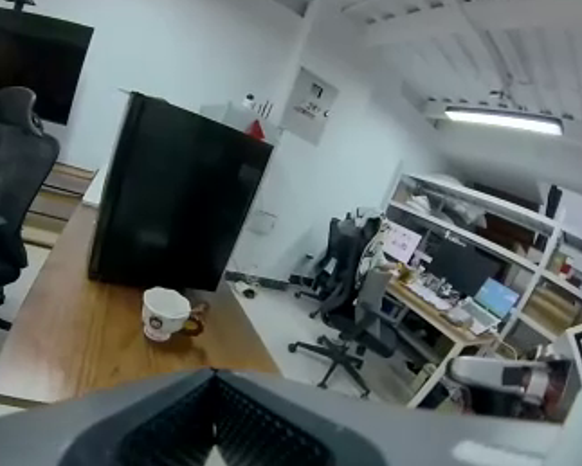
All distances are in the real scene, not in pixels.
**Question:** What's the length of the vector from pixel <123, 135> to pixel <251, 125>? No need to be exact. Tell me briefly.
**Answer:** My estimate is 1.5 meters.

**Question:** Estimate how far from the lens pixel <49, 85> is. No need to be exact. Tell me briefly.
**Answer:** That's 1.2 meters.

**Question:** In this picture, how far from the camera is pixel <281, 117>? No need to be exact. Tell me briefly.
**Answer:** The depth is 2.3 meters.

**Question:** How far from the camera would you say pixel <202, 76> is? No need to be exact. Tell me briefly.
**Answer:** Somewhere near 2.0 meters.

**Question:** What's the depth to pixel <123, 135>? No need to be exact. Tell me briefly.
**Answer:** I'd say 0.5 meters.

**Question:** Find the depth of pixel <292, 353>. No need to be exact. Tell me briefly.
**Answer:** I'd say 2.0 meters.

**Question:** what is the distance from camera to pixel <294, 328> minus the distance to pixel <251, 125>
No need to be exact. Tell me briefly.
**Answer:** Approximately 0.5 meters.

